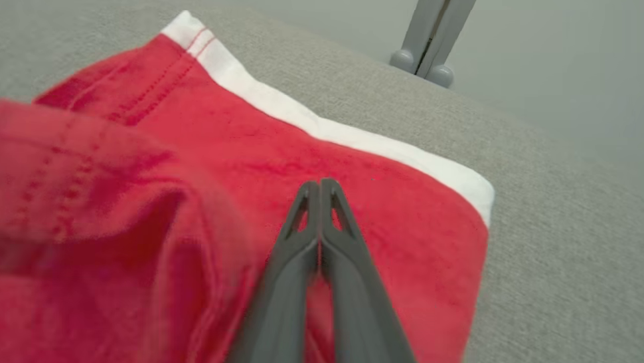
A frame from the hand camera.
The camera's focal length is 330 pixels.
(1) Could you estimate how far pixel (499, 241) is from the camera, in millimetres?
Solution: 181 mm
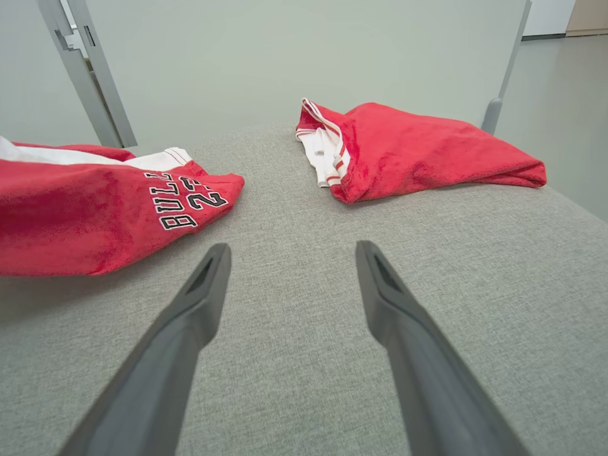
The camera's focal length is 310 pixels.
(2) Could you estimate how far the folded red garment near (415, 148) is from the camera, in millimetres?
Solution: 304 mm
